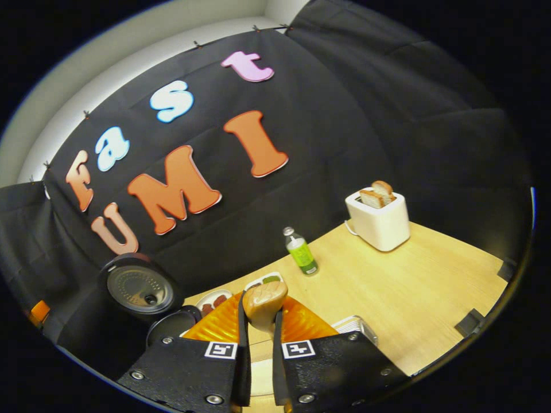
- From the camera, how far is the spot at (187, 336)? No need to be exact.
- Its depth is about 6 cm.
- Depth estimate for the wooden spoon at (264, 300), please. No need to be exact.
- 10 cm.
- In this picture, how far from the camera is the spot at (242, 318)? No need to be exact.
- Roughly 9 cm.
- Which is further into the scene, the spot at (352, 308) or the spot at (297, 94)?
- My answer is the spot at (297, 94).
